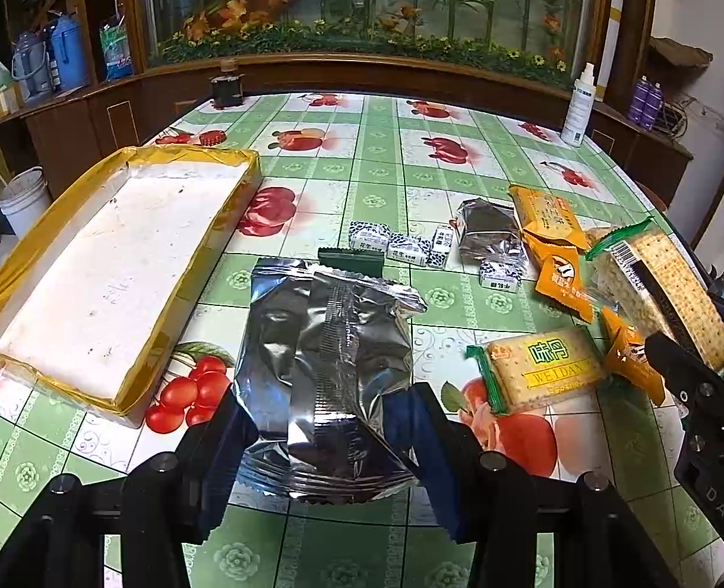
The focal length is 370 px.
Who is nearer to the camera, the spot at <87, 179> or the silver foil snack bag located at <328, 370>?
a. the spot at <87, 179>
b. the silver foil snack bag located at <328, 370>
b
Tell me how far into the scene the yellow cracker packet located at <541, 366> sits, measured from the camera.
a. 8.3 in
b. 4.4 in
a
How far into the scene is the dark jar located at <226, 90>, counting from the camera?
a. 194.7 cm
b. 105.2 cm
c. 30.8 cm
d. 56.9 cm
d
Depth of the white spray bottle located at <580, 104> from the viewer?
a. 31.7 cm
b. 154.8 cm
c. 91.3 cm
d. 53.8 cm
d
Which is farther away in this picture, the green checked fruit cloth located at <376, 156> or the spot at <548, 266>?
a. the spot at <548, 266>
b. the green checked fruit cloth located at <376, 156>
b
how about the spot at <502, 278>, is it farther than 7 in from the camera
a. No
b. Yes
b
